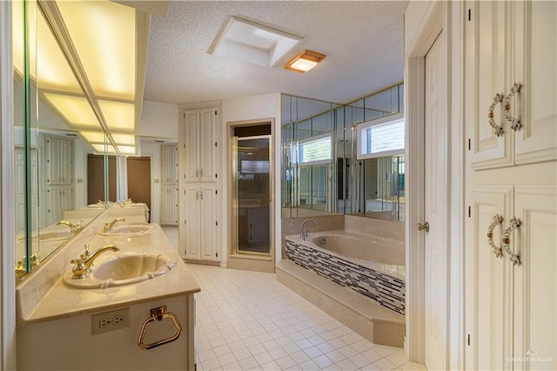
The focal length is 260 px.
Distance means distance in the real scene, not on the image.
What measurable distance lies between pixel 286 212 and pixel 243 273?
1.10m

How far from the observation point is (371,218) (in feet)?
12.2

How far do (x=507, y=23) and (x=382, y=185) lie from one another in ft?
9.59

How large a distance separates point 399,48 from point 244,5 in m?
1.51

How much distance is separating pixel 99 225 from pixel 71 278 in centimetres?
131

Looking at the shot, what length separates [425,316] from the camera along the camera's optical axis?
174 cm

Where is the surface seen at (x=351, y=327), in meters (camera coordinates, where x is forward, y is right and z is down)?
(2.24, 0.63, 1.24)

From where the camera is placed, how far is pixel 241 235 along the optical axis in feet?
13.6

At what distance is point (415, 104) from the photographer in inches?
71.9

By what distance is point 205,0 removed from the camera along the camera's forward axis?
180 cm

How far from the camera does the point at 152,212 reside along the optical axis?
6621 millimetres

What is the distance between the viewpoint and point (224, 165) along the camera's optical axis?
406 cm

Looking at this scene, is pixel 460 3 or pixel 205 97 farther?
pixel 205 97

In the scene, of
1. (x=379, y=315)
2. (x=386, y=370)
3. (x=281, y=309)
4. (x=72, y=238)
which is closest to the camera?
(x=72, y=238)

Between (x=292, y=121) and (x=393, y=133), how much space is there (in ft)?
4.70

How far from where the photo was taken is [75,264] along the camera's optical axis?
4.17 ft

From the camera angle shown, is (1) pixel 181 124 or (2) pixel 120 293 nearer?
(2) pixel 120 293

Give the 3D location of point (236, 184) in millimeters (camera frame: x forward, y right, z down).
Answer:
(4082, -671, -21)

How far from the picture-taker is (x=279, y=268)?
3.42 meters

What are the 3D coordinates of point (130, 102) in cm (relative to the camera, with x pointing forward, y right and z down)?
(231, -133, -75)

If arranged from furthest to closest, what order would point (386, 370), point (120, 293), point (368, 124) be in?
point (368, 124), point (386, 370), point (120, 293)

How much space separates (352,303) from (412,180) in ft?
4.02

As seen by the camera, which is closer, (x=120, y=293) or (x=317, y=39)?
(x=120, y=293)
